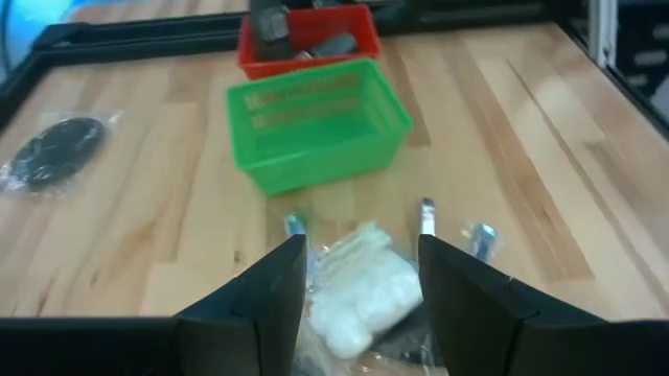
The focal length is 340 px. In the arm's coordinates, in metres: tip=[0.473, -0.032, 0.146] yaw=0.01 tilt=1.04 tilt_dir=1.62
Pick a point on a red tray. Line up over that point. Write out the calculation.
Red tray: at (315, 24)
Going straight down, the gripper lands at: (371, 364)
Gap right in the picture ≈ -0.043 m
Gap up in the picture ≈ 0.367 m
Picture right, in the arm's axes = (cos(yaw), sin(yaw)) = (cos(0.01), sin(0.01)) = (1.000, 0.010)
Picture up, in the arm's axes = (-sin(yaw), cos(yaw)) = (-0.010, 1.000)
Move = gap right × picture right + gap up × picture up = -0.043 × (1.000, 0.010) + 0.367 × (-0.010, 1.000) = (-0.047, 0.367) m
New position = tip + move = (0.473, -0.032) + (-0.047, 0.367) = (0.426, 0.335) m
Distance to move = √((-0.047)² + 0.367²) = 0.370 m
Lined up to begin with (within 0.02 m)? 0.370 ≥ 0.02, so no
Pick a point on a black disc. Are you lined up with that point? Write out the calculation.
Black disc: at (59, 150)
Going straight down, the gripper lands at: (371, 364)
Gap right in the picture ≈ -0.323 m
Gap up in the picture ≈ 0.211 m
Picture right, in the arm's axes = (cos(yaw), sin(yaw)) = (cos(0.01), sin(0.01)) = (1.000, 0.010)
Picture up, in the arm's axes = (-sin(yaw), cos(yaw)) = (-0.010, 1.000)
Move = gap right × picture right + gap up × picture up = -0.323 × (1.000, 0.010) + 0.211 × (-0.010, 1.000) = (-0.325, 0.208) m
New position = tip + move = (0.473, -0.032) + (-0.325, 0.208) = (0.148, 0.176) m
Distance to move = √((-0.325)² + 0.208²) = 0.386 m
Lined up (within 0.02 m)? 0.386 ≥ 0.02, so no
